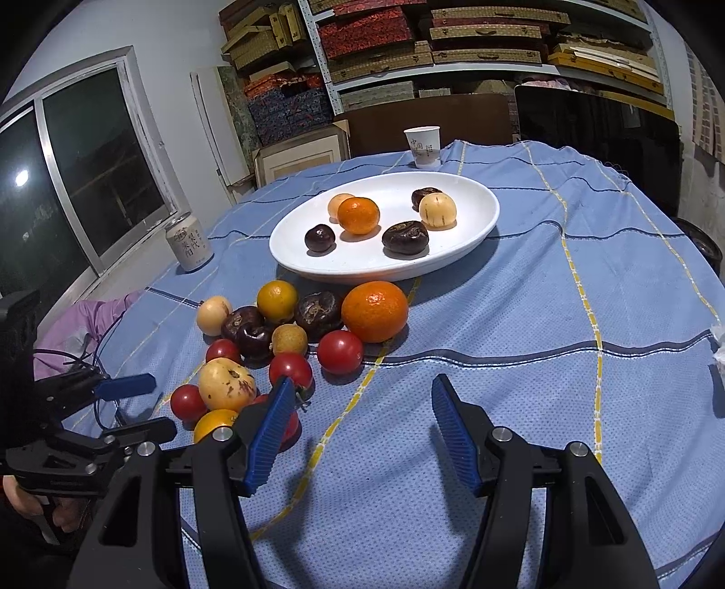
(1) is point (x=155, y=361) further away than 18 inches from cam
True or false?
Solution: False.
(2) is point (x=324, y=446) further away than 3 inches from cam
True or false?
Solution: True.
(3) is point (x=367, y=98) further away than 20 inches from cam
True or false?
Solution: True.
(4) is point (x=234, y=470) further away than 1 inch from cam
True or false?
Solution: True.
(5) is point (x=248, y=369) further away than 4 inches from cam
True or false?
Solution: True.
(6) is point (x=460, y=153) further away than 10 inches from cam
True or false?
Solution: True.
